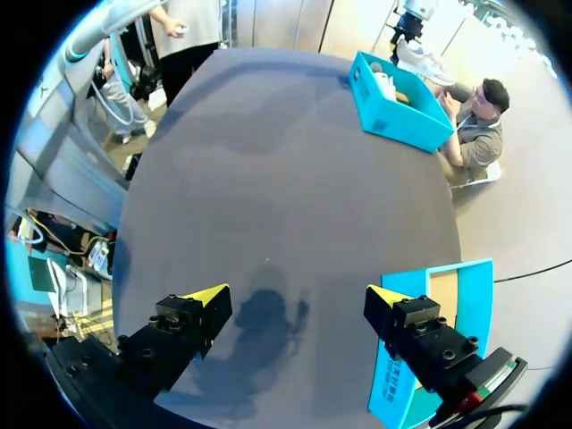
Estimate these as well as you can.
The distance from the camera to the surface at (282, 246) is 36.5 centimeters.
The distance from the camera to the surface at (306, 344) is 31.0 centimeters.
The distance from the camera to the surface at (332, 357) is 30.6 centimeters.
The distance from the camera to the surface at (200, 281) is 31.9 centimeters.
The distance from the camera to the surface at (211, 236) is 34.9 centimeters.
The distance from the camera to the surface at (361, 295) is 35.5 centimeters.
